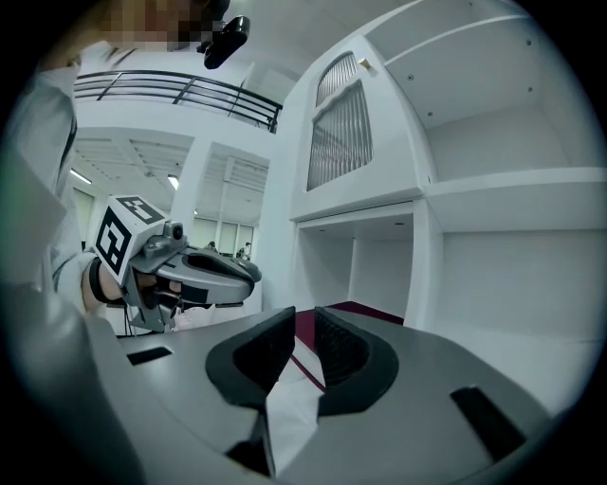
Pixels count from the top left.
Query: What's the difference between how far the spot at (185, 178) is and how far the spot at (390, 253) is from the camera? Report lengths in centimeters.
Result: 86 cm
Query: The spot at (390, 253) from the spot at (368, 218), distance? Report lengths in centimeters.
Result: 24 cm
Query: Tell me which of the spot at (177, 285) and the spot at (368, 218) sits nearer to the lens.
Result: the spot at (177, 285)
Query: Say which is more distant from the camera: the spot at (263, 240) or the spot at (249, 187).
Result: the spot at (249, 187)
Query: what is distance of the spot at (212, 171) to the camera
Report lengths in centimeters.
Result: 234 cm
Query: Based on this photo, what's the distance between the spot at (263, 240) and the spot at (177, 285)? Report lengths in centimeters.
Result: 142 cm
